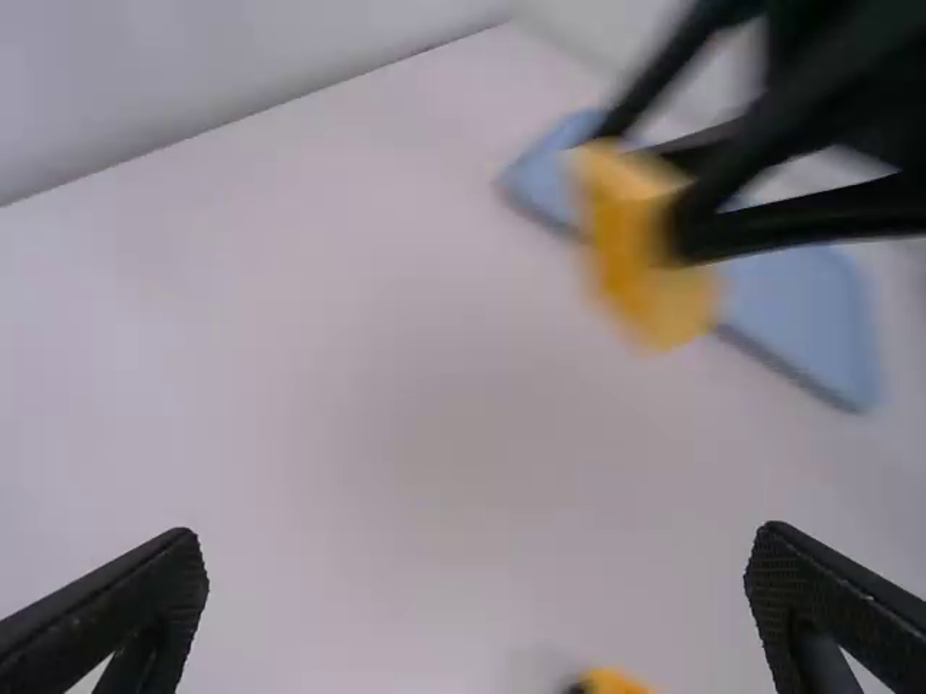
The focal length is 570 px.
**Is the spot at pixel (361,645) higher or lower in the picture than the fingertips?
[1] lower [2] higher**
1

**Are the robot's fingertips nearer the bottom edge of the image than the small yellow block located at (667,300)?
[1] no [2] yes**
2

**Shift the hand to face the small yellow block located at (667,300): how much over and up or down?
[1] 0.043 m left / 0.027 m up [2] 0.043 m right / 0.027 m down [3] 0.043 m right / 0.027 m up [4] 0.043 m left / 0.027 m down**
3

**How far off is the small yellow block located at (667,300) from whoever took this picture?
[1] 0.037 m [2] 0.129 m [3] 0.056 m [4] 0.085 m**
2

